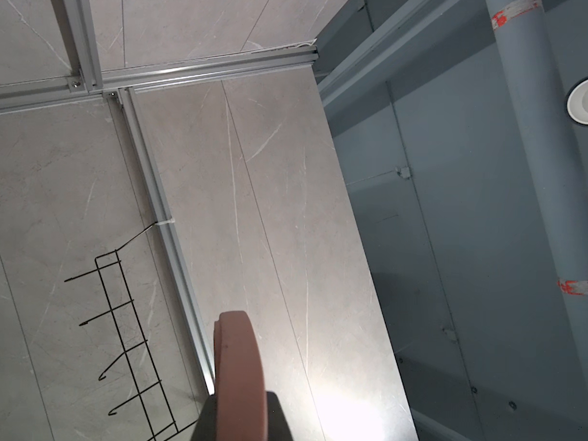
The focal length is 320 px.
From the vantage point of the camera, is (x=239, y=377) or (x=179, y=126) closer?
(x=239, y=377)

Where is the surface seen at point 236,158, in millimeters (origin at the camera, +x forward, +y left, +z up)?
(736, 136, 133)

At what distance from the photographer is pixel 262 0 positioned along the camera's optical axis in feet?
1.912

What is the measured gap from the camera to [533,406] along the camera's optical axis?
9.450 ft

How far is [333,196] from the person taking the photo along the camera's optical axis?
850 millimetres

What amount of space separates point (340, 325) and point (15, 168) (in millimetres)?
763

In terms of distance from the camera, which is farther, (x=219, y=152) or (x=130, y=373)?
(x=219, y=152)

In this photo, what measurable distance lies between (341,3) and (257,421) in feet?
2.584

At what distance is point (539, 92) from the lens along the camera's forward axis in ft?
5.111

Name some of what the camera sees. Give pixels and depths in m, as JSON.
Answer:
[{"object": "ceiling pipe", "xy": [554, 181], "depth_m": 1.580}]

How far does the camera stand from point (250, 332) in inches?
3.74

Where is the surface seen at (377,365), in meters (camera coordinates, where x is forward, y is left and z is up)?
(0.853, -0.203, -0.344)

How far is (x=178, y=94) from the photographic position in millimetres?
686

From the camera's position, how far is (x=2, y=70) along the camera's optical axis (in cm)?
47.2

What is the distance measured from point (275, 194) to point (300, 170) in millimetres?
91

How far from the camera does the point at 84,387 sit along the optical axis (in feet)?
1.781

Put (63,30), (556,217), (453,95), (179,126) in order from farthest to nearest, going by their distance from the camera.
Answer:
1. (453,95)
2. (556,217)
3. (179,126)
4. (63,30)

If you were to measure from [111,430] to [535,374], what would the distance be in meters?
3.230
